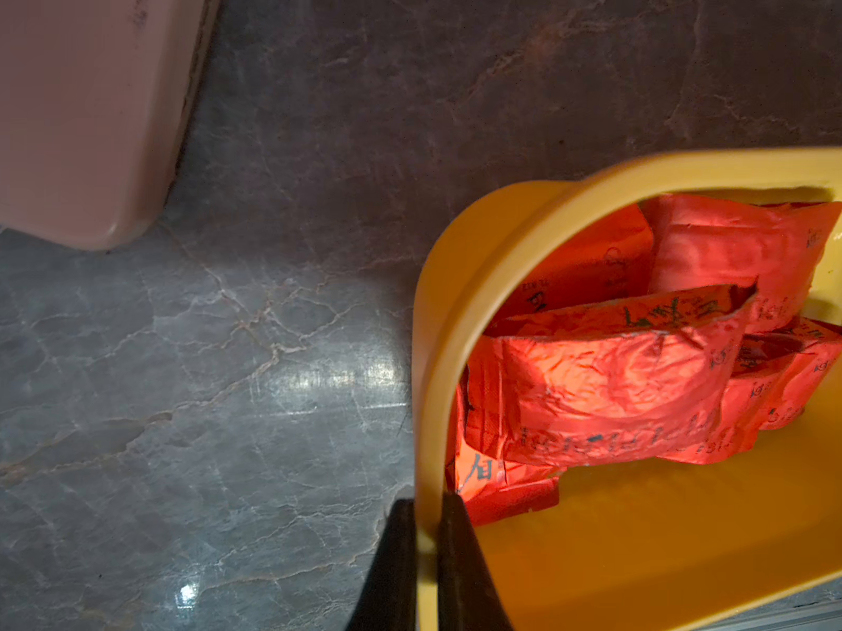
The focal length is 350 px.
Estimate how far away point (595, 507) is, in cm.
16.9
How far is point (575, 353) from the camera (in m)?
0.099
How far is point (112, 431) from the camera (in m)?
0.150
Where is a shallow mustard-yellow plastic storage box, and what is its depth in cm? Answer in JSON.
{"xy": [668, 544], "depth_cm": 16.0}
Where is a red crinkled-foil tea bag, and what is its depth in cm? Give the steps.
Pixel: (597, 384)
Endpoints: (602, 303), (625, 460)
Apparent size = √((625 - 602)² + (460 - 303)²) = 159 px
True size ≈ 5.0 cm
Depth = focal length · true size / apparent size = 350 · 5.0 / 159 = 11.0 cm
